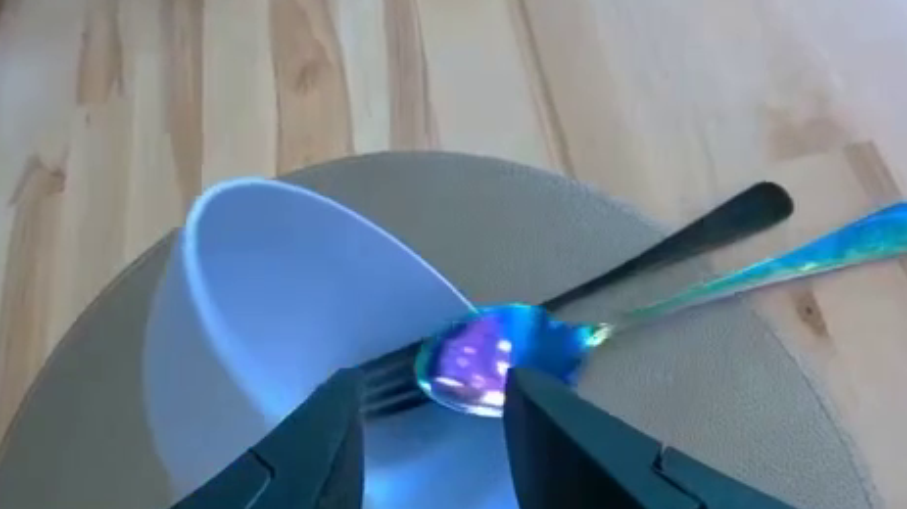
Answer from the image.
Does the iridescent handle lie left or right of the jaws?
A. right
B. left
-> A
How far forward is the iridescent handle, measured from the fingertips along where the gripper points?
A. 74 mm
B. 138 mm
-> B
